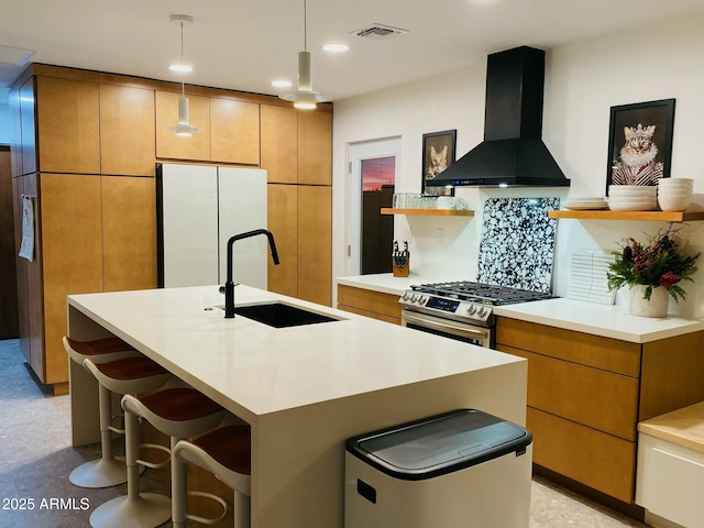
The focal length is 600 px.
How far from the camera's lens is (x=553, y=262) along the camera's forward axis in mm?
3916

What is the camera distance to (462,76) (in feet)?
14.7

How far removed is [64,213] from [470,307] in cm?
318

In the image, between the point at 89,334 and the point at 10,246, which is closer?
the point at 89,334

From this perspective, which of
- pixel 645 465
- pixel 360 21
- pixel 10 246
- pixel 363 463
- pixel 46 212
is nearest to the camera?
pixel 363 463

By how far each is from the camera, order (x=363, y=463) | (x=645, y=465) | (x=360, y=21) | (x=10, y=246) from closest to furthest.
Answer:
(x=363, y=463) → (x=645, y=465) → (x=360, y=21) → (x=10, y=246)

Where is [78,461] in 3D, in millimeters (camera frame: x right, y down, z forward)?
(-1605, 1159, 3500)

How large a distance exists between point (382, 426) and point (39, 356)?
13.0 ft

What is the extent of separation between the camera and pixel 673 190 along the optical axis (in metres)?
3.01

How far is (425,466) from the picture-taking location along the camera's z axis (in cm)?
156

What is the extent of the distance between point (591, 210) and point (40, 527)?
3.29m

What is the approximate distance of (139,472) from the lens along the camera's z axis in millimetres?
3053

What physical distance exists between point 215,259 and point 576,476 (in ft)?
10.8

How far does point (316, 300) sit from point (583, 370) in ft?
11.1

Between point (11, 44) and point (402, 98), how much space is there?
2909 mm

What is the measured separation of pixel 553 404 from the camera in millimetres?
3205

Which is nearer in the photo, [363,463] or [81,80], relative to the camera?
[363,463]

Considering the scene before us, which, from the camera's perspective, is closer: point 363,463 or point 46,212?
point 363,463

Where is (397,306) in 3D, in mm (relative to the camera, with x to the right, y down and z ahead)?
(329, 305, 4293)

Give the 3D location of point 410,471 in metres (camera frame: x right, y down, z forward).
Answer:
(0.15, 0.53, 1.54)

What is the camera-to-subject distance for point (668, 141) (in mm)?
3273

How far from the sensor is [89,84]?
4.66 m

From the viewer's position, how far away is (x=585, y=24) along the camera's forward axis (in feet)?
11.2
